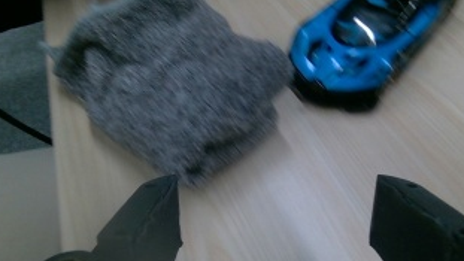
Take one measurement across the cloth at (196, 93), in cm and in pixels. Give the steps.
Real size ≈ 12.6 cm
Opposite edges: (82, 19), (262, 137)
Apparent size = sqrt((262 - 82)^2 + (137 - 19)^2) = 215 px
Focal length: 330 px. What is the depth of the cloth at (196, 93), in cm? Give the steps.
Depth = focal length * real size / apparent size = 330 * 12.6 / 215 = 19.3 cm
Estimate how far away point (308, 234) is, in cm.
15.7
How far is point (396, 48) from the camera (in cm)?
19.0
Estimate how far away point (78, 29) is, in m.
0.189
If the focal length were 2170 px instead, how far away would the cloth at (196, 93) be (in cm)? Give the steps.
Depth = focal length * real size / apparent size = 2170 * 12.6 / 215 = 127.2 cm
